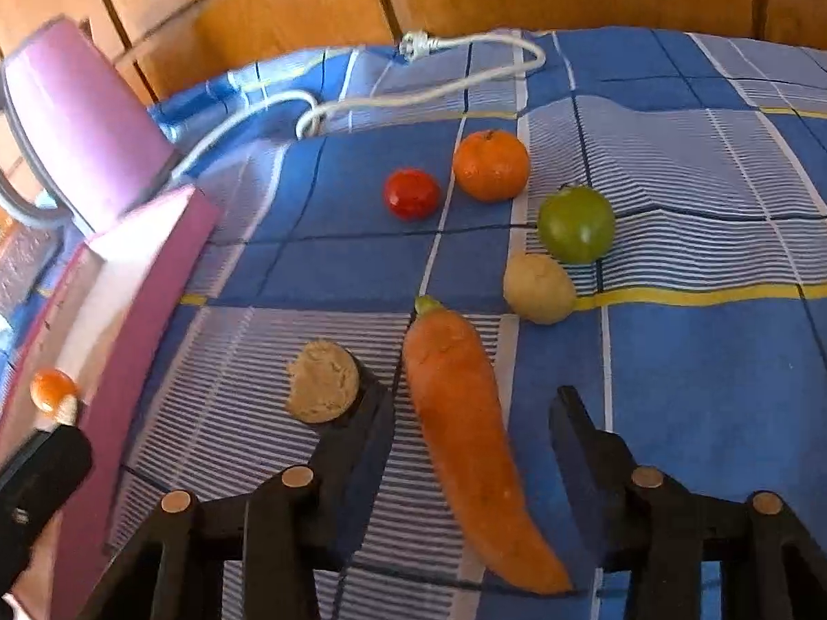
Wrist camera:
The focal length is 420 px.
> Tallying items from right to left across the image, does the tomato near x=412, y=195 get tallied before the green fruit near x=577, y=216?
no
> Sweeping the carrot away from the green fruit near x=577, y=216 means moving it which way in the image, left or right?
left
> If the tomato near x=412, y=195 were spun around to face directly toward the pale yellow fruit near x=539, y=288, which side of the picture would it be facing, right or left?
right
